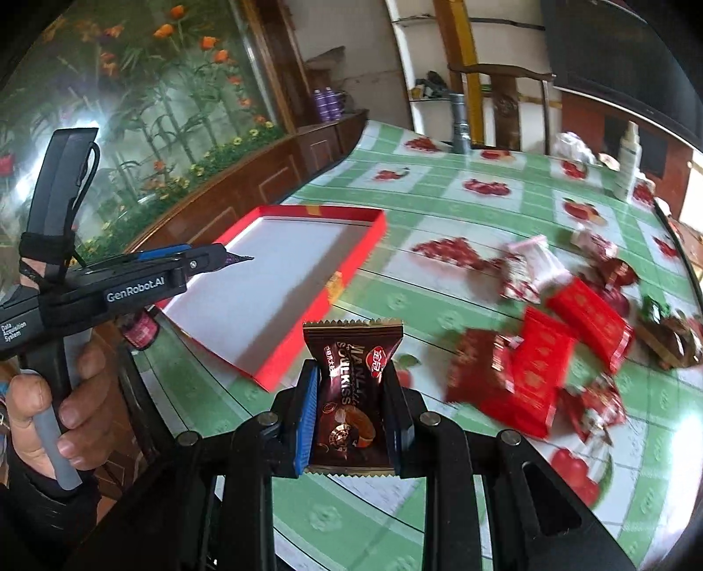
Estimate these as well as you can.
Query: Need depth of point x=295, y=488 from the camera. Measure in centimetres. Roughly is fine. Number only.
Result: 17
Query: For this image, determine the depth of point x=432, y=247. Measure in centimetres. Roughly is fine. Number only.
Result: 32
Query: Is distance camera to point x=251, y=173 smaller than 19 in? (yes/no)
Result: no
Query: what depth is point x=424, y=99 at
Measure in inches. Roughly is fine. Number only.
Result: 45
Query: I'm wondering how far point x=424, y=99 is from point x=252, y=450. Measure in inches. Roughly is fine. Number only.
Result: 64
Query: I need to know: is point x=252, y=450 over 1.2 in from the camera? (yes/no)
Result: yes
